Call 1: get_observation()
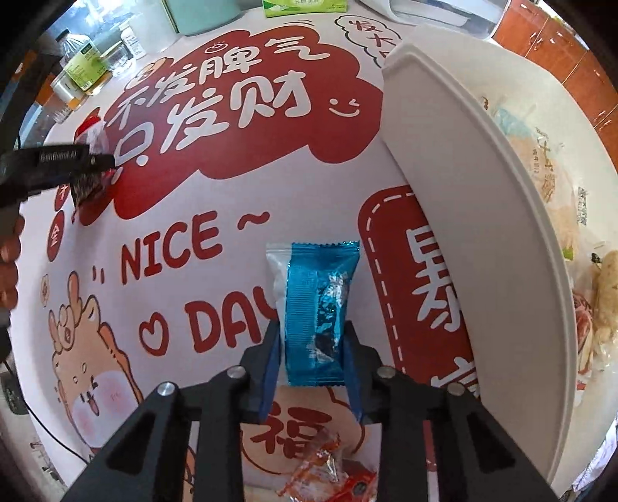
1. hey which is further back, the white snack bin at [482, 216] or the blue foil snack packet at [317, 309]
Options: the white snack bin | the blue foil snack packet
the blue foil snack packet
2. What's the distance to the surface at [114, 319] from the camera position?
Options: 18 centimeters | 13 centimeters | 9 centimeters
13 centimeters
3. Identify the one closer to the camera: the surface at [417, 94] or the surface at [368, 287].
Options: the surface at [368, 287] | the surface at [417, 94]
the surface at [417, 94]
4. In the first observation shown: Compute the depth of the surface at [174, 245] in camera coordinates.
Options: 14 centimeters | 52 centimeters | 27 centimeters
14 centimeters
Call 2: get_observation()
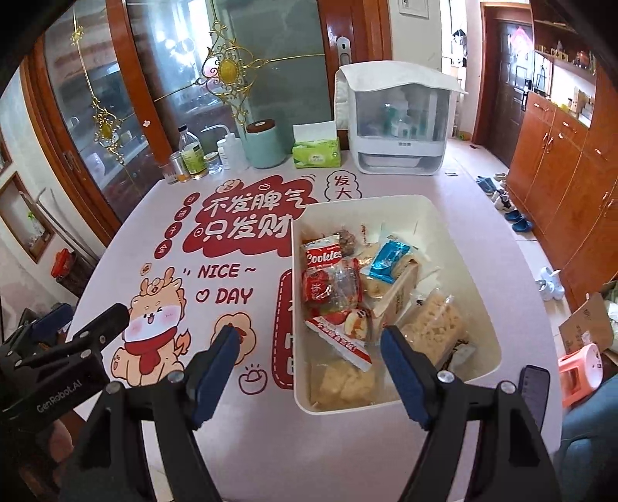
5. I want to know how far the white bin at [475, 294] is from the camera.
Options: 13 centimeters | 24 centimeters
24 centimeters
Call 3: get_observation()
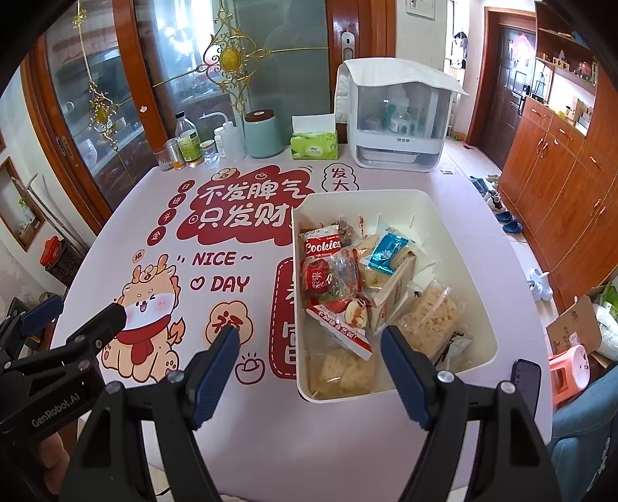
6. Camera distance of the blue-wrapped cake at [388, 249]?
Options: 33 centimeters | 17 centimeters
33 centimeters
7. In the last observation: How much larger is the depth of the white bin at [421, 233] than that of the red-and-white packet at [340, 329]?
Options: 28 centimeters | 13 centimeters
13 centimeters
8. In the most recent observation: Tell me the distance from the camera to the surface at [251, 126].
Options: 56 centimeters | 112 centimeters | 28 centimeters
56 centimeters
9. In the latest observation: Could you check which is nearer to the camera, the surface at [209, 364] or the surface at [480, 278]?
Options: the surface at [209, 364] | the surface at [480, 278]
the surface at [209, 364]
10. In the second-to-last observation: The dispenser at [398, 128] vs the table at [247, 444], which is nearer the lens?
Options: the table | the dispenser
the table
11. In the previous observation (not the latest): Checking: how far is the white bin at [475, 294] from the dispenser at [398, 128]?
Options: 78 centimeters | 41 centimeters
41 centimeters
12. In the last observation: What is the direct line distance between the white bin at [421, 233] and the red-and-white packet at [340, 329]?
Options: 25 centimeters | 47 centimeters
25 centimeters
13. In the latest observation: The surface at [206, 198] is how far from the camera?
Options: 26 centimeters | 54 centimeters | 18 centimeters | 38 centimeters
54 centimeters
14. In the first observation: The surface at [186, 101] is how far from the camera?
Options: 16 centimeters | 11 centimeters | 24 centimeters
16 centimeters
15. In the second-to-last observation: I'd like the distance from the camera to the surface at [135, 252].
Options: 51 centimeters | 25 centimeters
51 centimeters
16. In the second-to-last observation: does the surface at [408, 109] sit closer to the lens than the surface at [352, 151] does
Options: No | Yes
Yes
